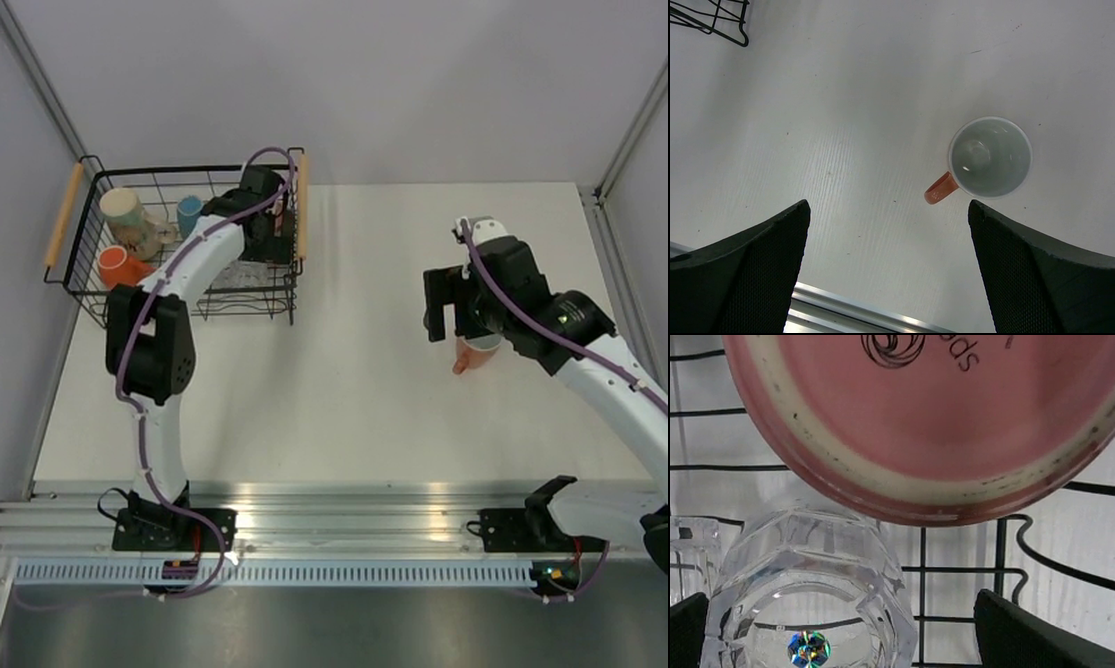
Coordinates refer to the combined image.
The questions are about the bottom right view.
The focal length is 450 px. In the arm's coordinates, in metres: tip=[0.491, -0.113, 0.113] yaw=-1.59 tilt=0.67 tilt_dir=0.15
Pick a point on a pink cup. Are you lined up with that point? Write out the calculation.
Pink cup: pixel (951, 374)
Where the gripper would land if lowered vertically: (864, 542)
Error right in the picture ≈ 0.029 m
Error up in the picture ≈ 0.065 m
Picture right, in the arm's axes = (cos(yaw), sin(yaw)) = (cos(-1.59), sin(-1.59)) = (-0.019, -1.000)
Picture up, in the arm's axes = (-sin(yaw), cos(yaw)) = (1.000, -0.019)
Move = error right × picture right + error up × picture up = 0.029 × (-0.019, -1.000) + 0.065 × (1.000, -0.019) = (0.064, -0.030) m
New position = tip + move = (0.491, -0.113) + (0.064, -0.030) = (0.555, -0.143) m
Length of the move = √(0.064² + (-0.030)²) = 0.071 m
Lined up (within 0.02 m)? 0.071 ≥ 0.02, so no
